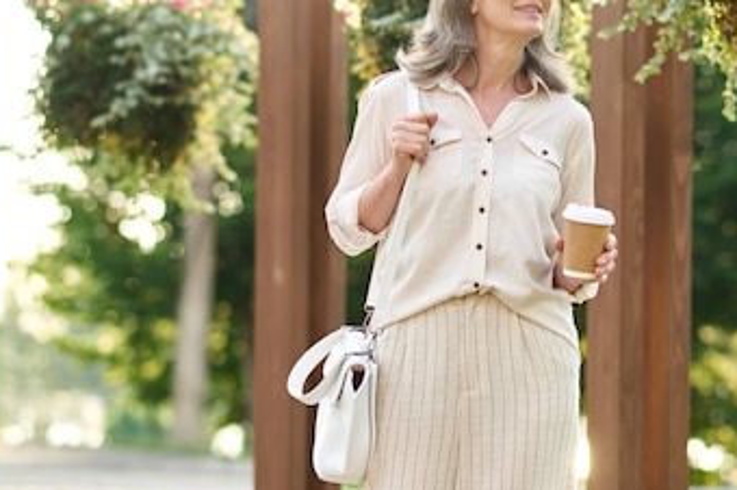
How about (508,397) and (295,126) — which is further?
(295,126)

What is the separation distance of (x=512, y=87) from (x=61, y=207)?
1875cm

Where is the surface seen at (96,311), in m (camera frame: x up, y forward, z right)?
(-0.80, 23.63, -3.28)

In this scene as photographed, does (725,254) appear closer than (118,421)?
Yes

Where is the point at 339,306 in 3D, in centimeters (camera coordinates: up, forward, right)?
(-19, 592, -9)

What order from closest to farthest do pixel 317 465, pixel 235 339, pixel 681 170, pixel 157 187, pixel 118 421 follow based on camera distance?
pixel 317 465, pixel 681 170, pixel 157 187, pixel 235 339, pixel 118 421

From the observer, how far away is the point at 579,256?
10.2 feet

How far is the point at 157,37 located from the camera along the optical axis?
6734 millimetres

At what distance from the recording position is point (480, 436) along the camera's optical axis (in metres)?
3.28

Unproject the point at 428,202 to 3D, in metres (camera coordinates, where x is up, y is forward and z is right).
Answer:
(0.07, 3.34, 0.10)

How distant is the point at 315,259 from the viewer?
19.4 feet

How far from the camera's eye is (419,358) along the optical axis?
3.30m

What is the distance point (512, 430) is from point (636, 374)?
1.55 metres

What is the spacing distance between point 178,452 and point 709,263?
22.5 feet

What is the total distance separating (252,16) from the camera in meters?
16.9

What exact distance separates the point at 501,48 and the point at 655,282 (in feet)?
4.91

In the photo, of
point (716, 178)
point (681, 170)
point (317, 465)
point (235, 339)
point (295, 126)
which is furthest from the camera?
point (235, 339)

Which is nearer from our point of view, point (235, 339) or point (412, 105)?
point (412, 105)

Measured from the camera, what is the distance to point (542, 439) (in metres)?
3.27

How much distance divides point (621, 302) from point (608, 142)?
1.30ft

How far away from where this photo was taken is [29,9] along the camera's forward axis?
6.83m

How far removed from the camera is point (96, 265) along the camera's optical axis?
75.9 ft

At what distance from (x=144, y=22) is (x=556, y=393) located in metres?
3.76
